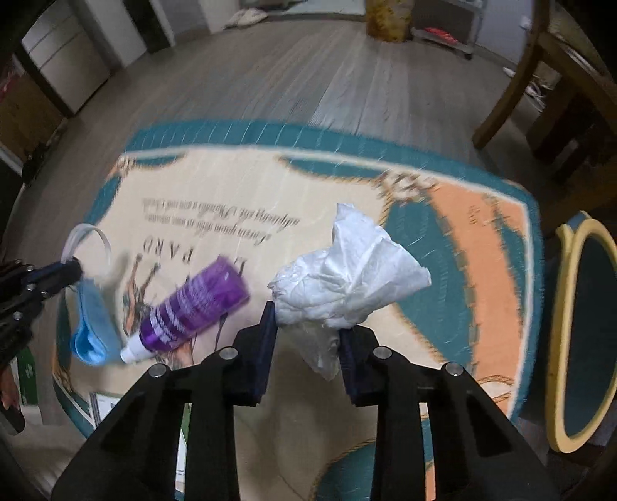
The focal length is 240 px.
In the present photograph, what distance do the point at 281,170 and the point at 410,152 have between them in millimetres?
115

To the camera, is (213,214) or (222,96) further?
(222,96)

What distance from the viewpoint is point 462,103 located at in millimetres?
521

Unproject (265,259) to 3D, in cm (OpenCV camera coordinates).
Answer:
(-2.9, 0.5, 16.9)

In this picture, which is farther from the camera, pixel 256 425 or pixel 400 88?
pixel 400 88

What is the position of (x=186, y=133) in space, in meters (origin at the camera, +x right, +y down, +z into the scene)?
(-0.136, -0.135, 0.219)

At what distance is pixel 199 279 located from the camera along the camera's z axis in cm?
13.9

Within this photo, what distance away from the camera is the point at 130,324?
0.162 meters

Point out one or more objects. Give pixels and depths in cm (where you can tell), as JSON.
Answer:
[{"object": "blue face mask", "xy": [92, 327]}, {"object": "yellow-rimmed bin", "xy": [555, 347]}, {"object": "crumpled white tissue", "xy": [347, 282], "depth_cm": 9.4}, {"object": "purple bottle", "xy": [196, 304], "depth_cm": 13.4}, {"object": "printed mat", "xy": [239, 200], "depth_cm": 18.7}]

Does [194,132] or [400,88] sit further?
[400,88]

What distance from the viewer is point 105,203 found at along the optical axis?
0.211m

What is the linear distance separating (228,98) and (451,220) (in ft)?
2.420

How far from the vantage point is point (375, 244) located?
94 mm

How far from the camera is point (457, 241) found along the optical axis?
0.154m

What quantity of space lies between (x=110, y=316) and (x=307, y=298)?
20.5cm

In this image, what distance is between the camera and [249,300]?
0.528 ft

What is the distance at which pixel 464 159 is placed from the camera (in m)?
0.449

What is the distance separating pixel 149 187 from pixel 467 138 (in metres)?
0.697
